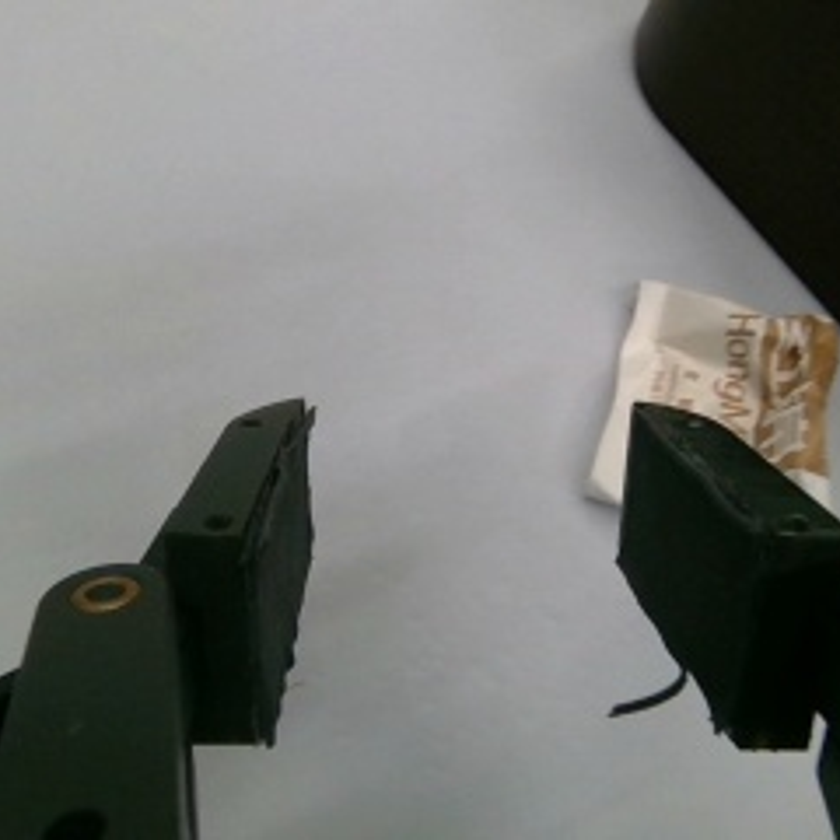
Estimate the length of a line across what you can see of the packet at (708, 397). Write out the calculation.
Real size ≈ 4.0 cm
Edges: (613, 390), (826, 406)
Apparent size = √((826 − 613)² + (406 − 390)²) = 214 px
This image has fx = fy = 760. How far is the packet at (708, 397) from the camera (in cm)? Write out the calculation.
Depth = focal length × real size ÷ apparent size = 760 × 4.0 ÷ 214 = 14.2 cm
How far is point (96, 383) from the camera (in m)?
0.147
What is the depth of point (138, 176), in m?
0.170
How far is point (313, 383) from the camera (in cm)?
15.3
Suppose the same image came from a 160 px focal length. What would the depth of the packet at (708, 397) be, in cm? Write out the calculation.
Depth = focal length × real size ÷ apparent size = 160 × 4.0 ÷ 214 = 3.0 cm
